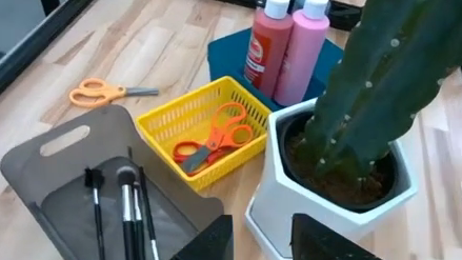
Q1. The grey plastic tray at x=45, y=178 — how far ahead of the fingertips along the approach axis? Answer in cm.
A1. around 25.7 cm

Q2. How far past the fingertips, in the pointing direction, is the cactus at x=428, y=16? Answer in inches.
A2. around 3.8 in

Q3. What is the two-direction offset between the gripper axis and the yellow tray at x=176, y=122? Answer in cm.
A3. left 9.0 cm, down 3.8 cm

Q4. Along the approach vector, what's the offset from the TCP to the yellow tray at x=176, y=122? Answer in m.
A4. around 0.350 m

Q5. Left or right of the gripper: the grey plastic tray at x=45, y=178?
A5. left

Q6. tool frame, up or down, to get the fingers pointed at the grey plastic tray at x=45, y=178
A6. down

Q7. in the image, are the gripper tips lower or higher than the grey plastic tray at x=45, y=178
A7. lower

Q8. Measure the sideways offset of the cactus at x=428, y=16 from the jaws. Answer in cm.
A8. right 8.9 cm

